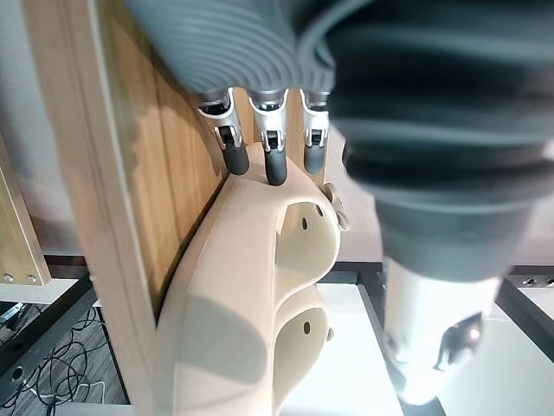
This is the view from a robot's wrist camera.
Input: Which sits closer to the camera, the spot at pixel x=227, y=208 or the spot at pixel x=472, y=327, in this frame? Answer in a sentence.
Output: When the spot at pixel x=227, y=208 and the spot at pixel x=472, y=327 are compared by distance to the camera, the closer is the spot at pixel x=472, y=327.
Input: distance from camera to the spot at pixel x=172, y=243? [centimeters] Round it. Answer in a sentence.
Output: Looking through the camera, the spot at pixel x=172, y=243 is about 9 cm away.
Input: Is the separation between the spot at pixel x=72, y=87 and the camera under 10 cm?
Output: Yes.
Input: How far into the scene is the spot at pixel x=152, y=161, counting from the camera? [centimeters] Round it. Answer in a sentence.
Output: Judging by eye, the spot at pixel x=152, y=161 is 8 cm from the camera.
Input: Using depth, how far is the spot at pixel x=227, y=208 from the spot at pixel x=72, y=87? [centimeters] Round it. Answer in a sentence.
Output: The direct distance between the spot at pixel x=227, y=208 and the spot at pixel x=72, y=87 works out to 7 cm.
